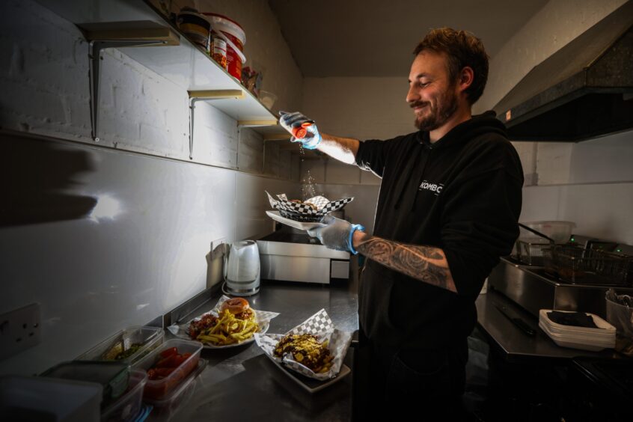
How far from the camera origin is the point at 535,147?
229cm

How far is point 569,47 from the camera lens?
140 cm

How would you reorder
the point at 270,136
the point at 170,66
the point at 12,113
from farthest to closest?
the point at 270,136 → the point at 170,66 → the point at 12,113

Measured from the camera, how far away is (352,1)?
2232 millimetres

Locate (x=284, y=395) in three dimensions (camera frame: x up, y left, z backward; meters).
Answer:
(-0.50, 0.09, -0.78)

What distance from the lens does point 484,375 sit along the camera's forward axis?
5.10ft

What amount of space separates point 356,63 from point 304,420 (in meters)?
3.46

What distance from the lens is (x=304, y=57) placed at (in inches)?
125

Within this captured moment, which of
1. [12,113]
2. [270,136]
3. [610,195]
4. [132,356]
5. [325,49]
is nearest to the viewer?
[12,113]

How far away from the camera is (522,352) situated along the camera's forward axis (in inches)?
44.6

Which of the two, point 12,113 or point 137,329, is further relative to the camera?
point 137,329

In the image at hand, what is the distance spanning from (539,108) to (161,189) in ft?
5.29

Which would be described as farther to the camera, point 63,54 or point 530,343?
point 530,343

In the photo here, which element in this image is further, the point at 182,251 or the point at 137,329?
the point at 182,251

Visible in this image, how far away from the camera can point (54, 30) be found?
25.1 inches

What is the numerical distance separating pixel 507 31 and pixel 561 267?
7.83ft

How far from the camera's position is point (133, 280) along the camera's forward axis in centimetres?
92

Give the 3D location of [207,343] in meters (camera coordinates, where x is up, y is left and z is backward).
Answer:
(-0.45, 0.37, -0.96)

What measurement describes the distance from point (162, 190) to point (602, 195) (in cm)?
216

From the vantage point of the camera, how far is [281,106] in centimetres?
274

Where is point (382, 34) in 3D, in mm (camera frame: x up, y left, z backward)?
(1672, -628, -2707)

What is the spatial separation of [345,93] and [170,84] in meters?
3.00

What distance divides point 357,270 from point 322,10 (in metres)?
2.12
